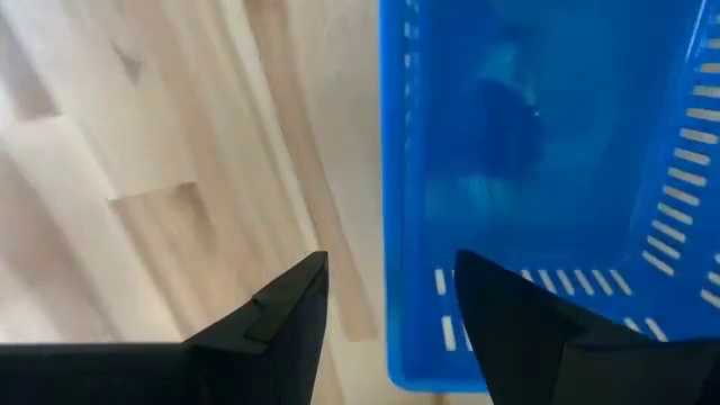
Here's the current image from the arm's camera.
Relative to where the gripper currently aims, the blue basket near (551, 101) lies 59 mm to the right and 46 mm up.
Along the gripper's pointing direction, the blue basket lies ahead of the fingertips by 42 mm.
